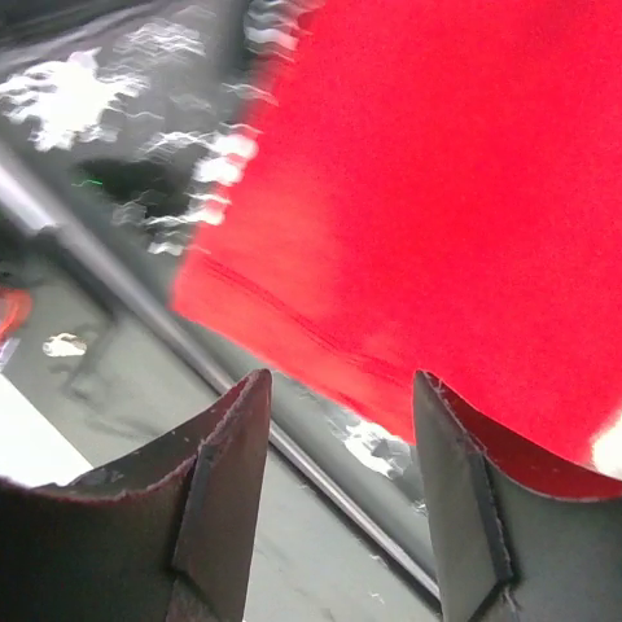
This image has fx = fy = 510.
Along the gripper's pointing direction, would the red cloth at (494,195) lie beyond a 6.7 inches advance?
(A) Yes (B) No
(B)
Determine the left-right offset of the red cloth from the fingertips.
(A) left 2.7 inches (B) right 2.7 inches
(B)
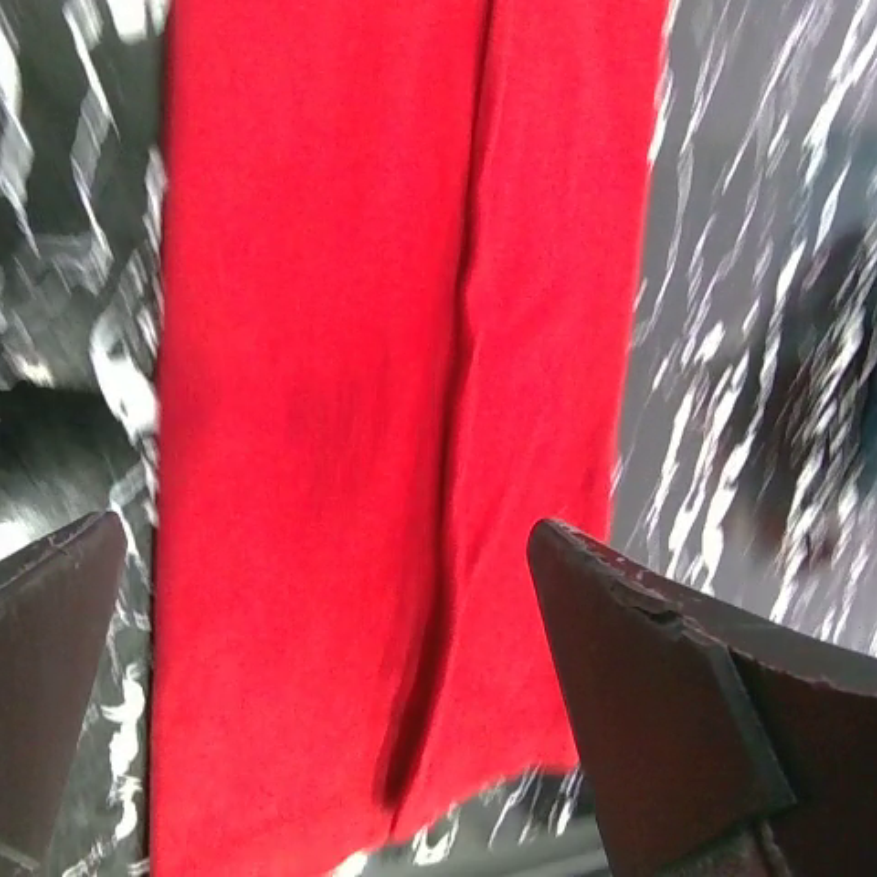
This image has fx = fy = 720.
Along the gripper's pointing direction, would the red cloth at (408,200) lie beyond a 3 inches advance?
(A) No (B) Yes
(B)
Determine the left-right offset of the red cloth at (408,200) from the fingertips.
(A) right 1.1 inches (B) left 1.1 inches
(A)
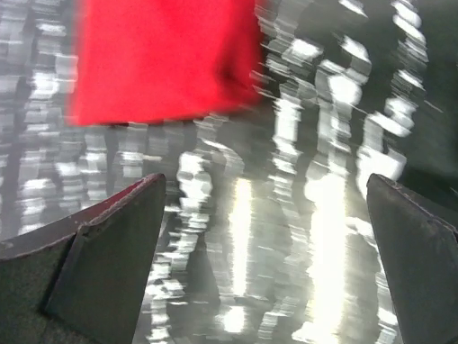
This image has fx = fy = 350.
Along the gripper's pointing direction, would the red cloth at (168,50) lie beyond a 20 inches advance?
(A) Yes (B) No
(B)
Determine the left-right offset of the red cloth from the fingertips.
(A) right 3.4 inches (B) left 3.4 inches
(B)
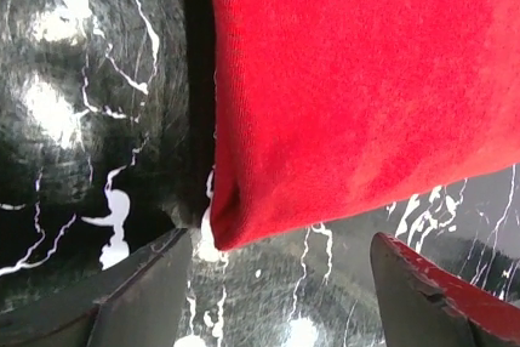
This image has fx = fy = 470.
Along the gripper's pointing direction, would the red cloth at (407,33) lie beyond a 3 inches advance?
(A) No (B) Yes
(A)
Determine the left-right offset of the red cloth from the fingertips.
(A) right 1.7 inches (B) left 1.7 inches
(A)
